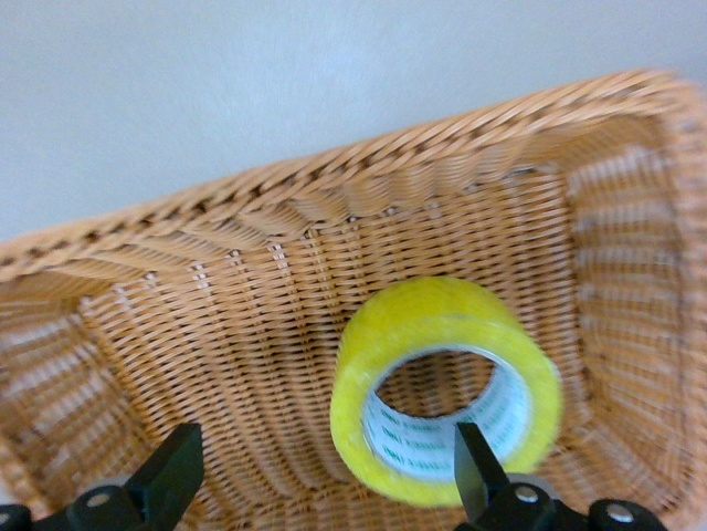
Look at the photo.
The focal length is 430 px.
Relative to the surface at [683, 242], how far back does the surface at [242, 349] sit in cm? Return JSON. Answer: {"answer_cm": 6.8}
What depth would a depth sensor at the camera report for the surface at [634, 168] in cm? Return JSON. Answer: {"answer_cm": 19.0}
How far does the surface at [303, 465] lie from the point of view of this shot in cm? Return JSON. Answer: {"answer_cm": 27.9}
